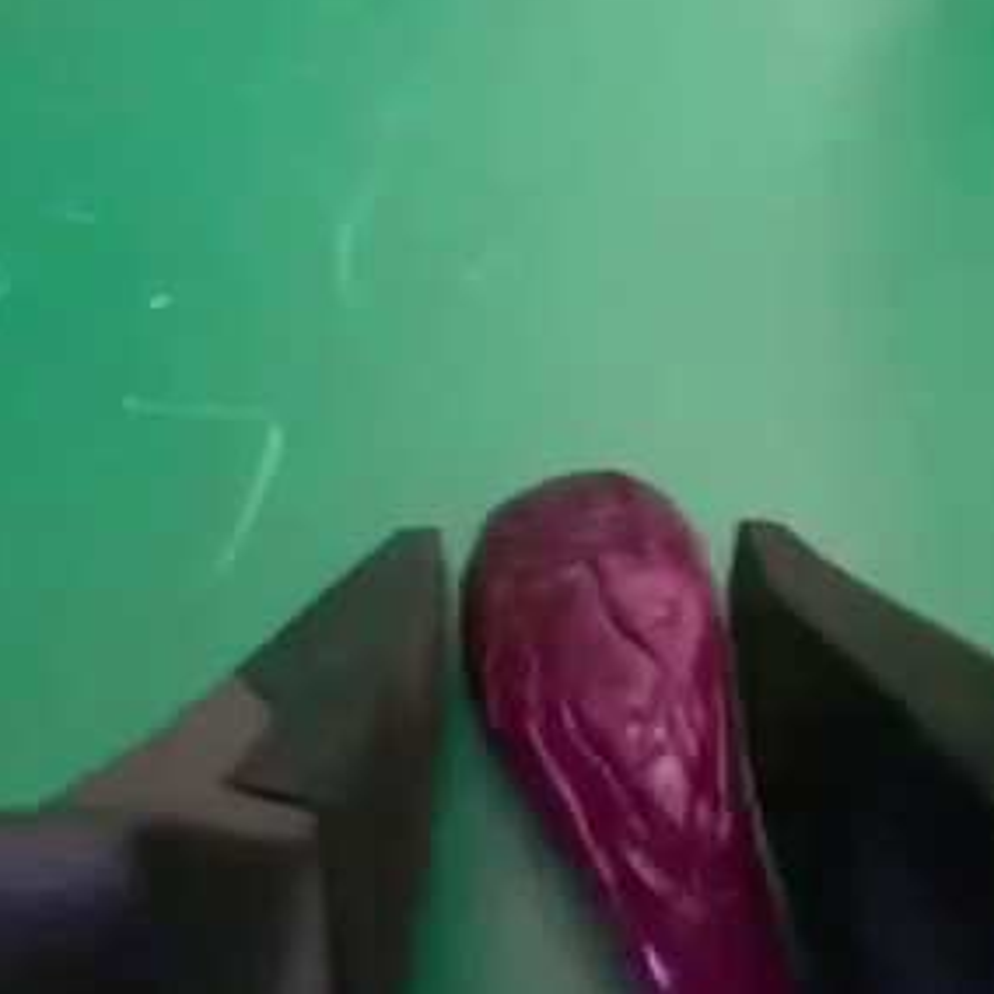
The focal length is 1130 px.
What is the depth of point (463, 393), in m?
0.111
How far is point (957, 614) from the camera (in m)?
0.092
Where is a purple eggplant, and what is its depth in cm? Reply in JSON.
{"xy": [593, 621], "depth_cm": 8.3}
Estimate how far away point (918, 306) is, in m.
0.111
